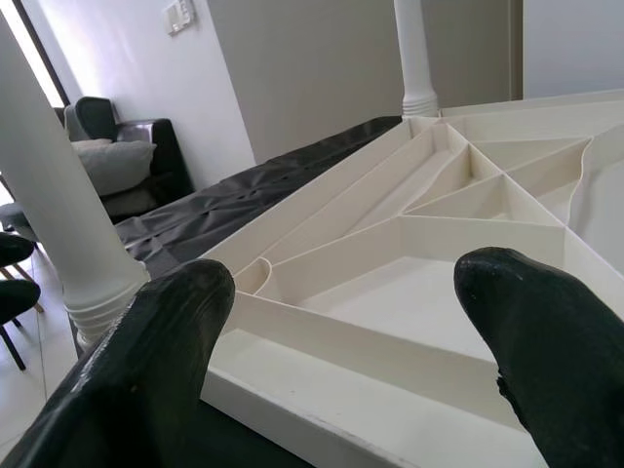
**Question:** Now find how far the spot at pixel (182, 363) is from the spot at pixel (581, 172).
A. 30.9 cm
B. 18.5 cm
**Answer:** A.

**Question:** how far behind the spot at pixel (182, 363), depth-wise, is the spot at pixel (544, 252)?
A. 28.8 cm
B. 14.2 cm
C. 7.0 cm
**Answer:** B.

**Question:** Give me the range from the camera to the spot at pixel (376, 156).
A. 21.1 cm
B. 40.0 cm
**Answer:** B.

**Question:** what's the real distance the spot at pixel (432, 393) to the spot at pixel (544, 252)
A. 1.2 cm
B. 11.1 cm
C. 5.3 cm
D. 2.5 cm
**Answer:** B.

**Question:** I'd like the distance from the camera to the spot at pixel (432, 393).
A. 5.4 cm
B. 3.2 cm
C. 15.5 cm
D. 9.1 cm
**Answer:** C.

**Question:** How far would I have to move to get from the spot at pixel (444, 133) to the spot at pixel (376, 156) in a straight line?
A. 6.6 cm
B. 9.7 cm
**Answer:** B.

